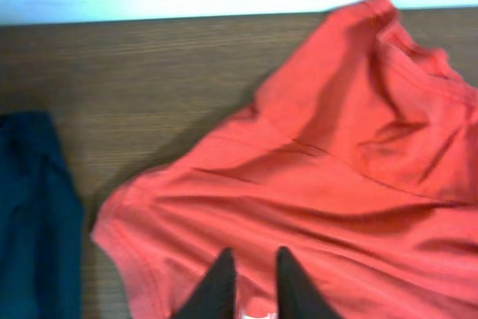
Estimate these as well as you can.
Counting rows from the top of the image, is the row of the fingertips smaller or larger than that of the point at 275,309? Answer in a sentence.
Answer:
The row number is smaller for the fingertips.
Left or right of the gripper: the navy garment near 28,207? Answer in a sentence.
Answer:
That's left.
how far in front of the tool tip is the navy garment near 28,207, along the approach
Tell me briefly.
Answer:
Approximately 10.2 cm.
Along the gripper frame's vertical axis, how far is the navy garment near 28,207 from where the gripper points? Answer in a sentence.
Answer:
It's 5.2 cm down in the gripper's frame.
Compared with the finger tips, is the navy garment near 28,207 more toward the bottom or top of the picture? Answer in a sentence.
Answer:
The navy garment near 28,207 is closer to the top edge than the finger tips.
